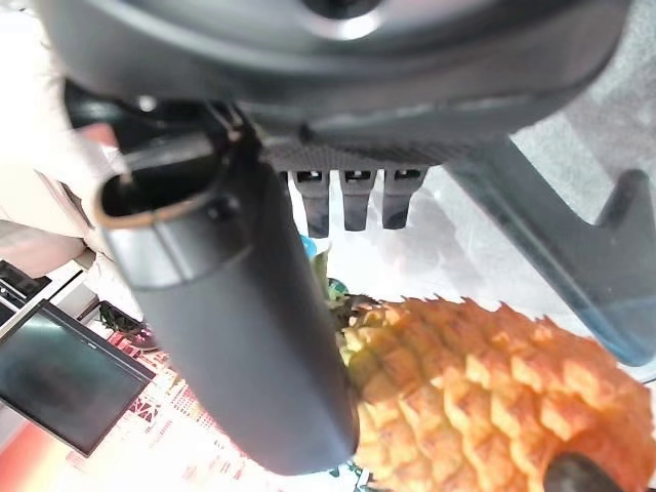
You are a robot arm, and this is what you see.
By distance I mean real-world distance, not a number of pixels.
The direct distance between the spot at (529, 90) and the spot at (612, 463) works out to 0.123 meters.
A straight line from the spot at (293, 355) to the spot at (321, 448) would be 0.041 meters long.
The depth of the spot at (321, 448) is 0.091 meters.
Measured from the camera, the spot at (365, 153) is 0.071 meters away.
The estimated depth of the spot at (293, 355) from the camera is 0.071 meters.
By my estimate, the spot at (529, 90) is 0.049 meters from the camera.
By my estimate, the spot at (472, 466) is 0.113 meters from the camera.
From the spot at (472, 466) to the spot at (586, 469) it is 0.036 meters.
